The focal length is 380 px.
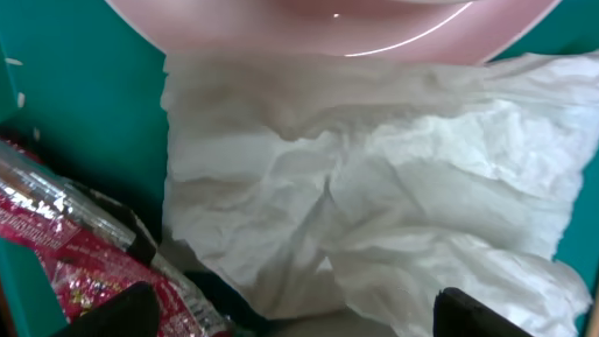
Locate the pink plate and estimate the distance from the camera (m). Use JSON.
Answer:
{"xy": [331, 16], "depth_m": 0.137}

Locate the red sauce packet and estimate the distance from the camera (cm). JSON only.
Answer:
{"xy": [29, 232], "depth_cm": 13.4}

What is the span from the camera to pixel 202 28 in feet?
0.431

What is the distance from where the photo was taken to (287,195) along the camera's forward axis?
139 millimetres

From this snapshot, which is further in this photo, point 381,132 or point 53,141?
point 53,141

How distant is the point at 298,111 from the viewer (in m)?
0.127

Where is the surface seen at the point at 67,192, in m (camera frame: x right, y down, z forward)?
(-0.082, 0.009, 0.132)

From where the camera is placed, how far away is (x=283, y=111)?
4.98 inches

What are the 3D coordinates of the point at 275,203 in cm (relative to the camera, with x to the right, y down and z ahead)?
(-0.9, 1.3, 13.9)

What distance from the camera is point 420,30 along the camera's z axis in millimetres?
133

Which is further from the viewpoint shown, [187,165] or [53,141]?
[53,141]

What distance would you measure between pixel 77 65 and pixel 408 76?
0.409 ft

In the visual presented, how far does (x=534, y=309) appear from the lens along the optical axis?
0.129 metres

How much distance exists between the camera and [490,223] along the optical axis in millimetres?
140

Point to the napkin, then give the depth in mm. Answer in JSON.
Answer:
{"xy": [392, 215], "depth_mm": 136}

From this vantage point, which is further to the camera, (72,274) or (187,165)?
(72,274)

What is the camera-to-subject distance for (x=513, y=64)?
12.1 cm

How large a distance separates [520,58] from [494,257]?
6.6 cm

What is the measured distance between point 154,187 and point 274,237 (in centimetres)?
5.9

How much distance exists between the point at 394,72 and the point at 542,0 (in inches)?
2.02
